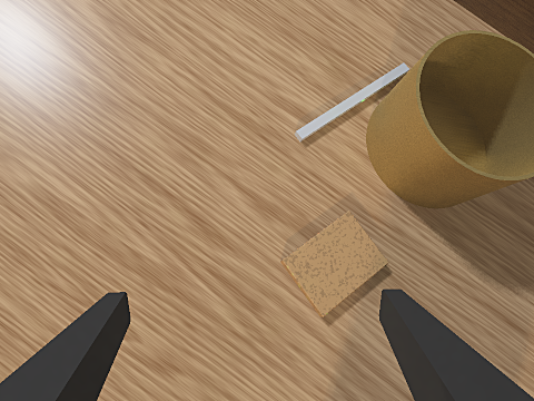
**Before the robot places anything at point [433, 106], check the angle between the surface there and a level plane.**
Approximately 0°

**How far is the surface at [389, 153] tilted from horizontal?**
Approximately 90°

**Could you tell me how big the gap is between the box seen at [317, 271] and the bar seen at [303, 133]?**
Approximately 71 millimeters

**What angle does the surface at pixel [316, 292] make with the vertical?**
Approximately 89°

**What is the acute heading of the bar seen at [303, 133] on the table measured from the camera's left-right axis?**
Approximately 36°

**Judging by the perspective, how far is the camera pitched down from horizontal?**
Approximately 72°

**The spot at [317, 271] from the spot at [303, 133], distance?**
Approximately 115 millimeters

